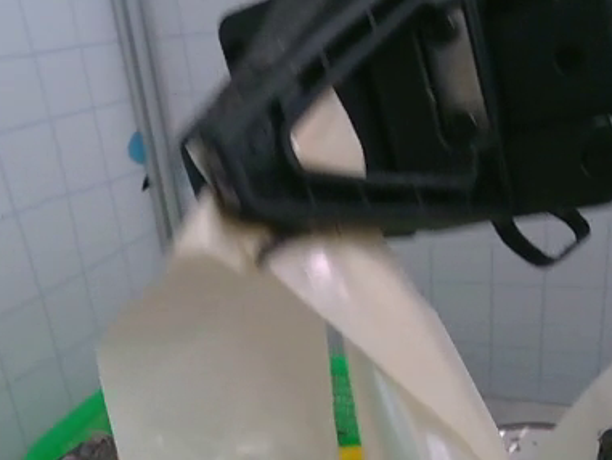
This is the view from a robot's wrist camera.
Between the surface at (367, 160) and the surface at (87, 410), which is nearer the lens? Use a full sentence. Depth-wise, of the surface at (87, 410) and the surface at (367, 160), the nearer is the surface at (367, 160).
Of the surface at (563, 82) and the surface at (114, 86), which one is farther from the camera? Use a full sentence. Checking the surface at (114, 86) against the surface at (563, 82), the farther from the camera turns out to be the surface at (114, 86).
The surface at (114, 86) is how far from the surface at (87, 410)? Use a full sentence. The 3D distance between the surface at (87, 410) and the surface at (114, 86) comes to 0.406 metres.
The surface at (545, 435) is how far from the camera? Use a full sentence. From the viewpoint of this photo, the surface at (545, 435) is 0.643 metres away.
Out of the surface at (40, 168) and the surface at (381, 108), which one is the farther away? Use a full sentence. From the camera's viewpoint, the farther of the surface at (40, 168) and the surface at (381, 108) is the surface at (40, 168).
